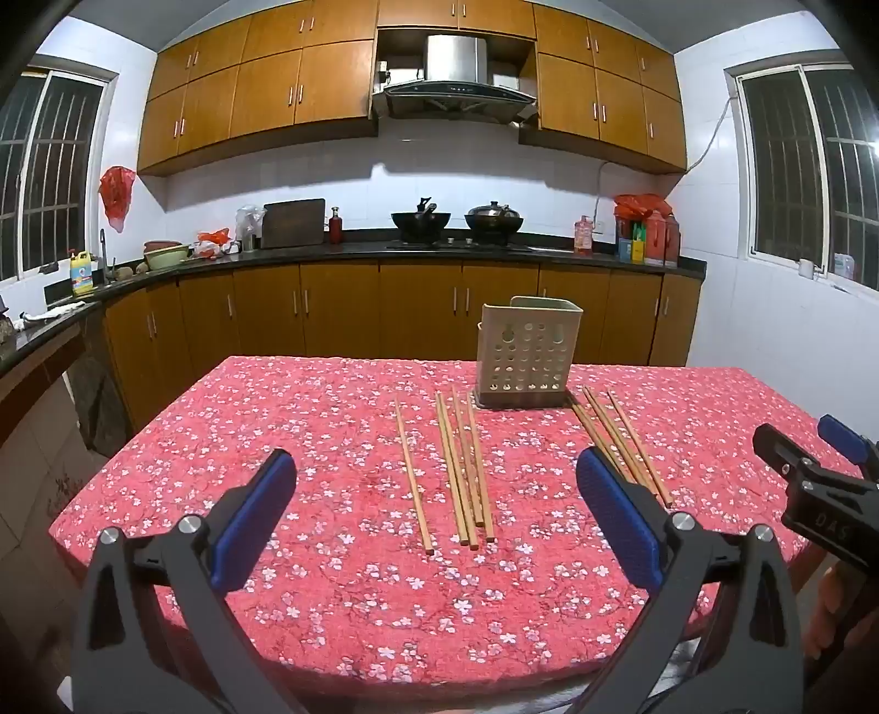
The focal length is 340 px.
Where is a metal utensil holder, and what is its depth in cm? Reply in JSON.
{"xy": [529, 338], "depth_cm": 42.1}
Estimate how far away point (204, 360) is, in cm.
155.5
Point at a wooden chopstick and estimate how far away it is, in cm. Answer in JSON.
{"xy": [413, 486], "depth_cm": 30.0}
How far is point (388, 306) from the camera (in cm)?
154.3
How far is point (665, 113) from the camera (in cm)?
137.6
